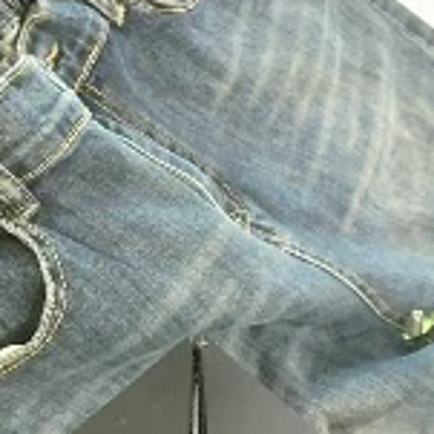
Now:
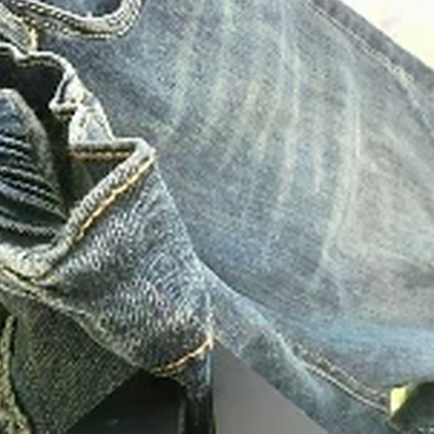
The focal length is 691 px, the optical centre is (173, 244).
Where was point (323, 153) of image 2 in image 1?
[358, 118]
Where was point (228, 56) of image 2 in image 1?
[277, 31]
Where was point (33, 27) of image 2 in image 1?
[121, 3]
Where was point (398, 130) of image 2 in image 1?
[431, 104]
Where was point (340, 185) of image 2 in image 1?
[373, 146]
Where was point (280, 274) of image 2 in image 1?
[316, 214]
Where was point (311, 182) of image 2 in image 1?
[346, 141]
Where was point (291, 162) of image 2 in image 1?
[329, 123]
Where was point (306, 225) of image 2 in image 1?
[339, 176]
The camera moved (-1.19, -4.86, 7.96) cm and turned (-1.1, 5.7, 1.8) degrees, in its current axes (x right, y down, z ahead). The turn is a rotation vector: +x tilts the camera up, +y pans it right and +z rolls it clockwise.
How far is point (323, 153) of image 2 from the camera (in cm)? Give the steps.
Same point in image 1: (358, 118)
Lens distortion: small
Corrected for the turn = (358, 118) rotated by (1.1, -5.7, -1.8) degrees = (282, 102)
Disparity in y = 102 - 153 = -51 px
Pixels from centre = 102 - 244 = -142 px
Depth = (focal length × move down - pixels from centre × move ahead) / disparity = (691 × (-4.86) - (-142) × 7.96) / (-51) = (-3358.26 - (-1130.32)) / (-51) = -2227.94 / (-51) = 43.7 cm
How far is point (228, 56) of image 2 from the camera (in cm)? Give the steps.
Same point in image 1: (277, 31)
Lens distortion: small
Corrected for the turn = (277, 31) rotated by (1.1, -5.7, -1.8) degrees = (201, 16)
Disparity in y = 16 - 56 = -40 px
Pixels from centre = 16 - 244 = -228 px
Depth = (focal length × move down - pixels from centre × move ahead) / disparity = (691 × (-4.86) - (-228) × 7.96) / (-40) = (-3358.26 - (-1814.88)) / (-40) = -1543.38 / (-40) = 38.6 cm
